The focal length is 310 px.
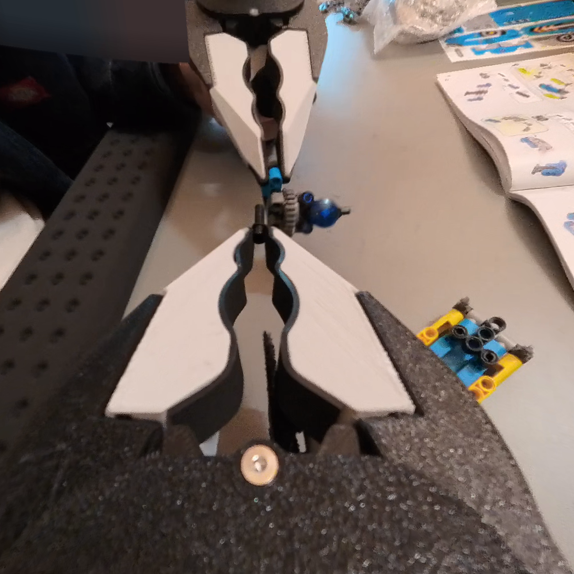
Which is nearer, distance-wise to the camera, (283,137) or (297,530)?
(297,530)

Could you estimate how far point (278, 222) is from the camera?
17.2 centimetres

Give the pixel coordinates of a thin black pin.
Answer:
(259, 226)

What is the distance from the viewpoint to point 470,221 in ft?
0.76

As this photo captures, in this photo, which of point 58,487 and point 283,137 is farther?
point 283,137

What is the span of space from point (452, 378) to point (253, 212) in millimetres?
214

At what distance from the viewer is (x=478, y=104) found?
0.29m

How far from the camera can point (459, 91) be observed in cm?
31.1

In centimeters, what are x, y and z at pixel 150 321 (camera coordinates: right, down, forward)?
(-3.7, 0.9, 8.3)

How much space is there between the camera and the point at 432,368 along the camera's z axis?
7.6 cm

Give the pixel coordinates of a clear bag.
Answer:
[420, 7]

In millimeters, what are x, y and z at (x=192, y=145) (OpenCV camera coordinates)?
(-103, -154, 322)

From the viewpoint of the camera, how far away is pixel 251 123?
0.17m

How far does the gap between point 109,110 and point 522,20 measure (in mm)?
496

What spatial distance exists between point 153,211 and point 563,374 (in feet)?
0.96

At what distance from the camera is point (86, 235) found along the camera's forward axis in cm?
23.7

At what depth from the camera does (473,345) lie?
17.0cm

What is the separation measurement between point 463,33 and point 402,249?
1.143 feet

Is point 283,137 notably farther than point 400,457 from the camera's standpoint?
Yes
